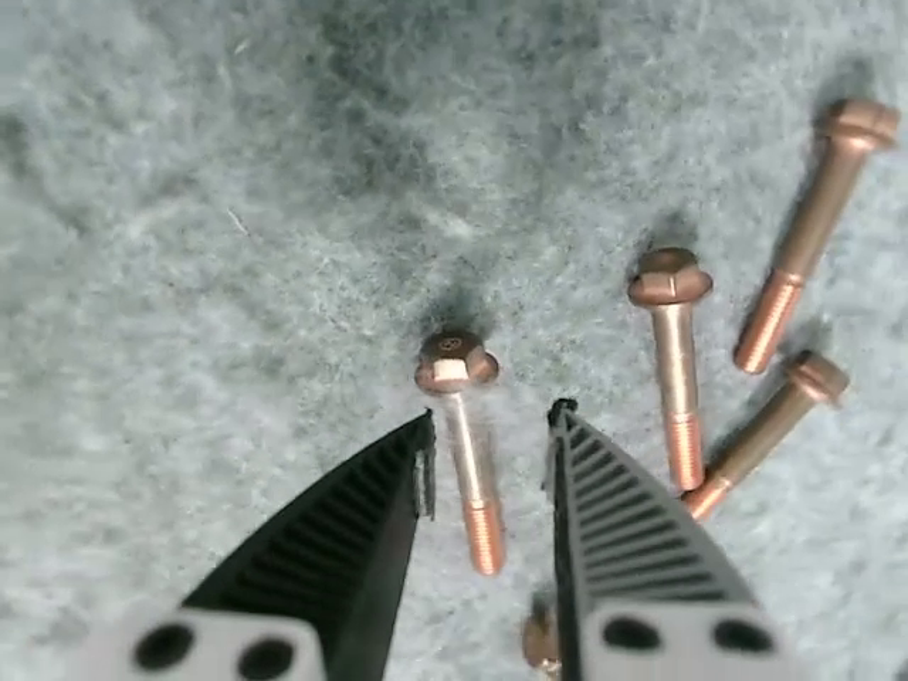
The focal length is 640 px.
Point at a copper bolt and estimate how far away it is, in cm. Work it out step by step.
Pixel: (861, 126)
Edge pixels: (757, 373), (873, 102)
Size in pixels = √((873 − 757)² + (373 − 102)²) = 295 px
Real size ≈ 7.5 cm
Depth = focal length × real size ÷ size in pixels = 640 × 7.5 ÷ 295 = 16.3 cm
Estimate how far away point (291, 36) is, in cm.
12.8
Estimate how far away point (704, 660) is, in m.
0.068
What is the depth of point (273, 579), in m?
0.087
